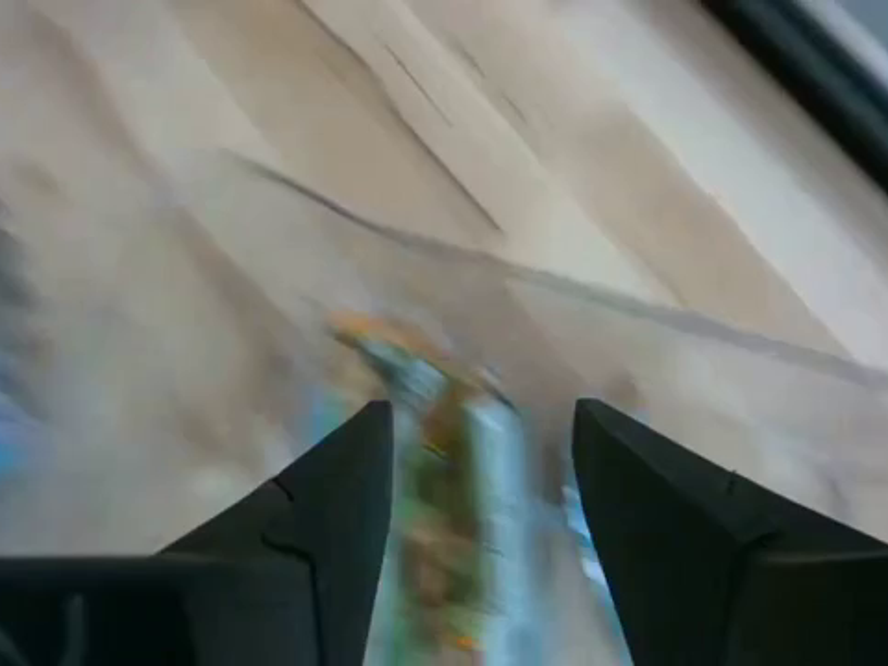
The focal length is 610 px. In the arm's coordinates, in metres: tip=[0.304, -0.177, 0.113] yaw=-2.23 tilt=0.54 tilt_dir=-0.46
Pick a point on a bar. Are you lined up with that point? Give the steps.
Bar: at (470, 483)
Where the gripper would land: (503, 432)
Offset right in the picture ~ -0.011 m
Offset up in the picture ~ -0.017 m
Picture right, in the arm's axes = (cos(yaw), sin(yaw)) = (cos(-2.23), sin(-2.23)) = (-0.612, -0.790)
Picture up, in the arm's axes = (-sin(yaw), cos(yaw)) = (0.790, -0.612)
Move = offset right * picture right + offset up * picture up = -0.011 * (-0.612, -0.790) + (-0.017) * (0.790, -0.612) = (-0.007, 0.019) m
Target = tip + move = (0.304, -0.177) + (-0.007, 0.019) = (0.297, -0.158) m
Distance to move = sqrt((-0.007)**2 + 0.019**2) = 0.02025 m
Lined up (within 0.02 m)? 0.02025 >= 0.02, so no
